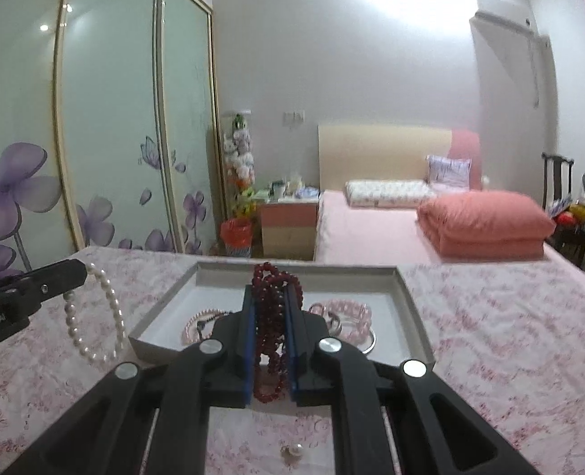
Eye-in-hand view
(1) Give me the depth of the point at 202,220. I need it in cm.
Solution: 207.3
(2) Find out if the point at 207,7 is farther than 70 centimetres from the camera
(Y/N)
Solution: Y.
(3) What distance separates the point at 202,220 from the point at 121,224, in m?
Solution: 0.903
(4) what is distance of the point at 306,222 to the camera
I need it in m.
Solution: 2.085
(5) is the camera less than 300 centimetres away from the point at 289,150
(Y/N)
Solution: Y.
